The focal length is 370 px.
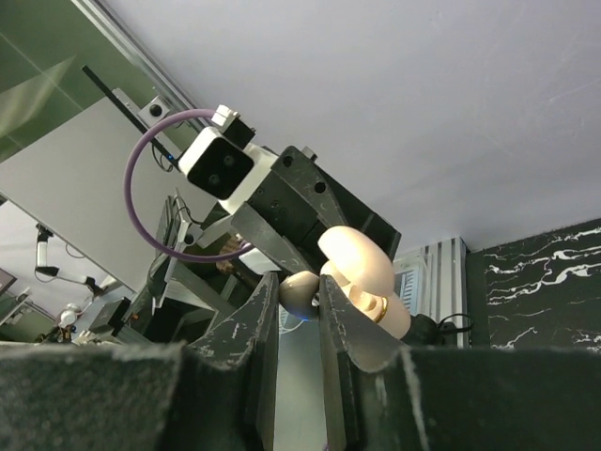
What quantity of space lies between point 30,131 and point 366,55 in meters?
3.625

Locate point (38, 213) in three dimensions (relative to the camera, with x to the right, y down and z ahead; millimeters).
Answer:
(-1379, -82, 1892)

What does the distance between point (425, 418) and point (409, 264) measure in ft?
2.671

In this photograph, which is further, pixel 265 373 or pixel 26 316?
pixel 26 316

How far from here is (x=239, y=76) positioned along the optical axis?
673mm

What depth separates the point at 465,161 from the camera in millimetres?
653

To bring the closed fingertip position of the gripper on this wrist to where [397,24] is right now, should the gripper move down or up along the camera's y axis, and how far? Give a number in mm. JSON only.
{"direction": "up", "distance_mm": 320}

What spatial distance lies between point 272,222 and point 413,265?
0.604 meters

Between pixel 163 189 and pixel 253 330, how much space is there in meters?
2.084

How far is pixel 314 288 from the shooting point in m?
0.143

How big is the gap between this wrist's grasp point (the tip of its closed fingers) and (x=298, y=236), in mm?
117

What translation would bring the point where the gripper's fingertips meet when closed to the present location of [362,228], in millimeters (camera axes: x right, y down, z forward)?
(40, -20, 96)

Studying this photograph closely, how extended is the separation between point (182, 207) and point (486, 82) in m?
0.657

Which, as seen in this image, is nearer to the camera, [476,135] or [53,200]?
[476,135]

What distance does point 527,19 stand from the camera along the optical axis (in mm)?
487

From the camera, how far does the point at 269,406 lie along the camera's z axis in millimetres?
103

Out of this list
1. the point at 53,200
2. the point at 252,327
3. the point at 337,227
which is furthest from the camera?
the point at 53,200

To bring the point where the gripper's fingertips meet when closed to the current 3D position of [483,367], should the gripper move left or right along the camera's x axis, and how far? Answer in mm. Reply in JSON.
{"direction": "right", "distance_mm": 18}

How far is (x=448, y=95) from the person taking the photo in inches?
23.00

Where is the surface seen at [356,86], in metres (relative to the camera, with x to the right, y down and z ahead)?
(0.088, -0.241, 0.619)

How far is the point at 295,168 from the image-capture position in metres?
0.250

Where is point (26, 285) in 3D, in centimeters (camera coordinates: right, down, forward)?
(-222.7, 44.7, 291.8)

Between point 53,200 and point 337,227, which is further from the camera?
point 53,200

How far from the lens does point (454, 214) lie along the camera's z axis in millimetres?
740

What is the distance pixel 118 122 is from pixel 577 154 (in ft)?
7.231

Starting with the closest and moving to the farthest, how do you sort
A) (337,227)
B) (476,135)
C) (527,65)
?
(337,227) < (527,65) < (476,135)

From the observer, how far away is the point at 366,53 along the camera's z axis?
57.7 cm
